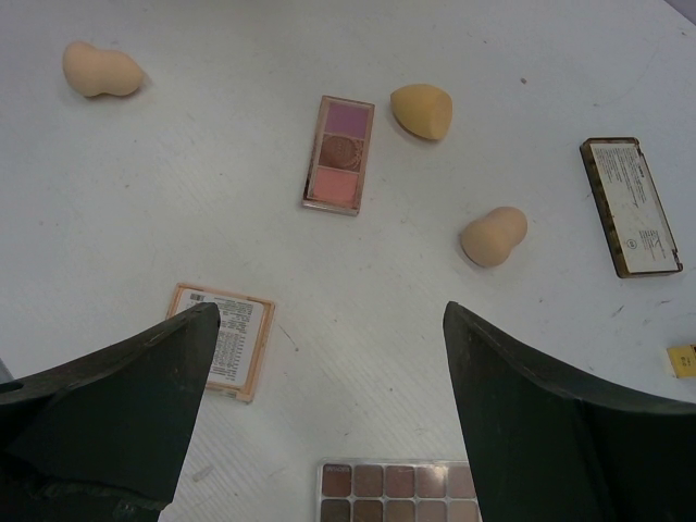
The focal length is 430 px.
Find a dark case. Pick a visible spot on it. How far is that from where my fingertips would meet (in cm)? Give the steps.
Where the fingertips would meet: pixel (330, 314), depth ≈ 14.9 cm
Dark case: pixel (631, 206), depth ≈ 36.0 cm
Ahead = object depth - fingertip depth = 36.0 - 14.9 = 21.1 cm
Right of the fingertips ≈ 24.8 cm
Down from the fingertips ≈ -6.9 cm
Total distance = sqrt(ahead^2 + right^2 + down^2) = sqrt(21.1^2 + 24.8^2 + (-6.9)^2) = 33.3 cm
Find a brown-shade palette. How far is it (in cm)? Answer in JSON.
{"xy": [397, 492], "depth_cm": 27.7}
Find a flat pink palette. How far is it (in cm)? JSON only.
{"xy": [338, 153], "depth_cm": 35.3}
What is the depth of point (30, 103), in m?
0.344
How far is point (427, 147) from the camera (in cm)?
37.0
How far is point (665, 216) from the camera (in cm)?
35.9
